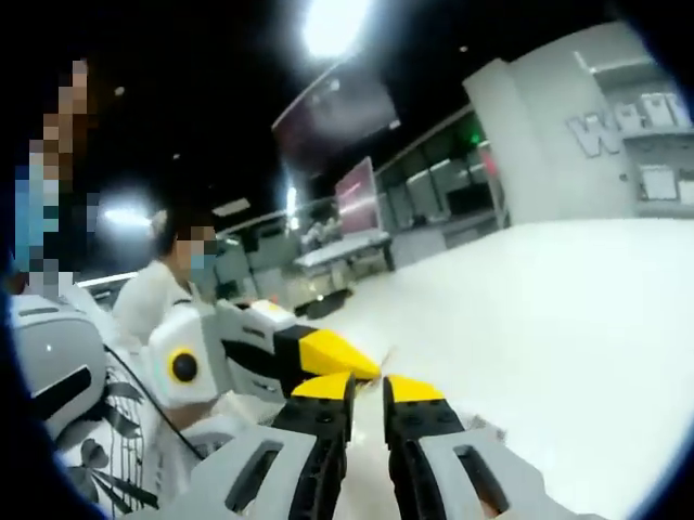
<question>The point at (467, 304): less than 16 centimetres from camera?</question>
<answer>nope</answer>
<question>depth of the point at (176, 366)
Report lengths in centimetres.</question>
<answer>11.1 centimetres</answer>
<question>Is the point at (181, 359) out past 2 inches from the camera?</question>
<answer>yep</answer>
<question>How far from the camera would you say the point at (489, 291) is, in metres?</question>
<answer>0.382 metres</answer>
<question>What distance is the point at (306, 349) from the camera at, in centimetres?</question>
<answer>13.5 centimetres</answer>
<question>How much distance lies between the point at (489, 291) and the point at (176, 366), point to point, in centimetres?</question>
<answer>46.4 centimetres</answer>
